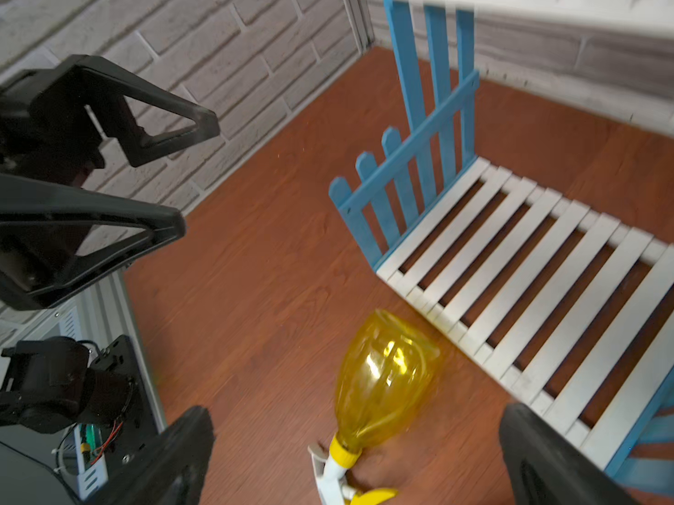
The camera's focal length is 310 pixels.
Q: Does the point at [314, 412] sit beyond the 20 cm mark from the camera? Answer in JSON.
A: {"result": true}
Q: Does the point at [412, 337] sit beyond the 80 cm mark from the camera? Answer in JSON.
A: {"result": false}
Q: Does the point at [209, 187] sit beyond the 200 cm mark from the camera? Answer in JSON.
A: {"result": false}
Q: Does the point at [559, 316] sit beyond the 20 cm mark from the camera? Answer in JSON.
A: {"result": true}
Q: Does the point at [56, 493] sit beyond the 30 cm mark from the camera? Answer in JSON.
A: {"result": true}
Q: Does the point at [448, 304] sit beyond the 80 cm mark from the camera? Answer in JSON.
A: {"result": false}
